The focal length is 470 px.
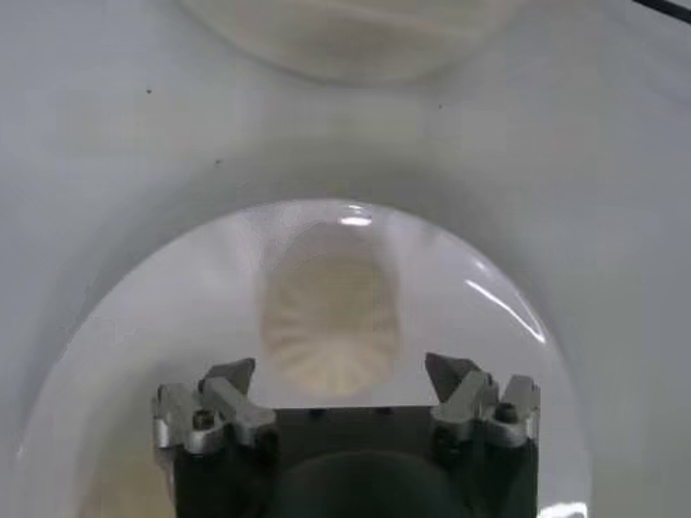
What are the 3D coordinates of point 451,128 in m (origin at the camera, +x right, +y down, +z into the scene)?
(0.072, -0.089, 0.321)

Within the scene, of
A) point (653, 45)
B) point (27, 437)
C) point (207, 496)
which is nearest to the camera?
point (207, 496)

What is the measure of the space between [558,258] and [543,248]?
0.013 meters

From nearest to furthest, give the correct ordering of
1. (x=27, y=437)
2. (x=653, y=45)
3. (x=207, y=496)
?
(x=207, y=496) → (x=27, y=437) → (x=653, y=45)

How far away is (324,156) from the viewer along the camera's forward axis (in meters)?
0.299

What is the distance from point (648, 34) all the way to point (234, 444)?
1.370 ft

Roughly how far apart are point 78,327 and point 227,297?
86mm

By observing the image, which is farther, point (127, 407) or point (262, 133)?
point (262, 133)

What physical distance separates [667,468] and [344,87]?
0.344 meters

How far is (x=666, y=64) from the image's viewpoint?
36.5 cm

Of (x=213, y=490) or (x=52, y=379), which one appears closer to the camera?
(x=213, y=490)

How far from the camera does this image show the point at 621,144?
0.349 meters

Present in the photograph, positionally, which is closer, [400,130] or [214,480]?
[214,480]

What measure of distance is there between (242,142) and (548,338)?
225mm

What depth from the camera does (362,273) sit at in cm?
28.0

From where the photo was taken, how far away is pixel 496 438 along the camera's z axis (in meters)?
0.153

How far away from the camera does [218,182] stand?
11.13 inches

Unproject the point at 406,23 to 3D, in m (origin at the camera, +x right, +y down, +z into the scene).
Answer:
(0.040, -0.157, 0.311)

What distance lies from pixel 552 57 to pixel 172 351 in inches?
13.04

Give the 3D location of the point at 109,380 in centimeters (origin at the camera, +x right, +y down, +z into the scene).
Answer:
(-12.6, 6.5, 24.1)

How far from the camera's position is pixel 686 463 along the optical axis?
1.079ft

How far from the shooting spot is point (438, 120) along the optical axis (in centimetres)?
32.0

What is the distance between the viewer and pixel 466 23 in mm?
324
